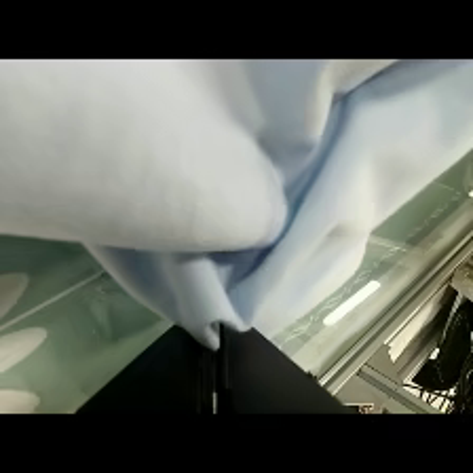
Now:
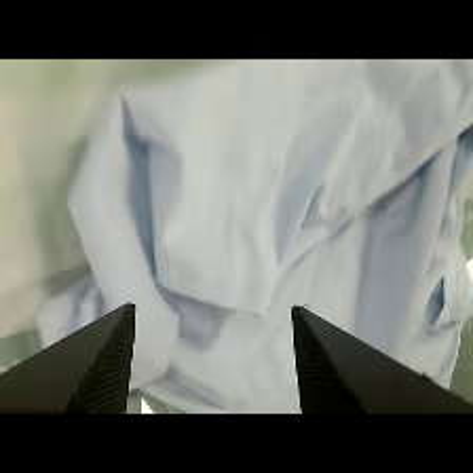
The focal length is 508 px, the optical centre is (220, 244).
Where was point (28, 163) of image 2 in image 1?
out of view
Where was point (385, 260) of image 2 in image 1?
out of view
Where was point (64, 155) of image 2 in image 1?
out of view
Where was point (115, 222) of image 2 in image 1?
out of view
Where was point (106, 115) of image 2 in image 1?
out of view
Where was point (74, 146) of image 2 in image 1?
out of view
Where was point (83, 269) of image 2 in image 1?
out of view
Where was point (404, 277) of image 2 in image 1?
out of view
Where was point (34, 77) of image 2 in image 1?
out of view
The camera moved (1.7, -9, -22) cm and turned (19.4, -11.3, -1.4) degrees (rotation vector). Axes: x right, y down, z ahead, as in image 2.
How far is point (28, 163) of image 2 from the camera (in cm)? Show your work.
In image 1: out of view, so can't triangulate
Depth ≈ 26.3 cm
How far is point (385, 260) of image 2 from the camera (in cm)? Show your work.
In image 1: out of view, so can't triangulate
Depth ≈ 46.2 cm
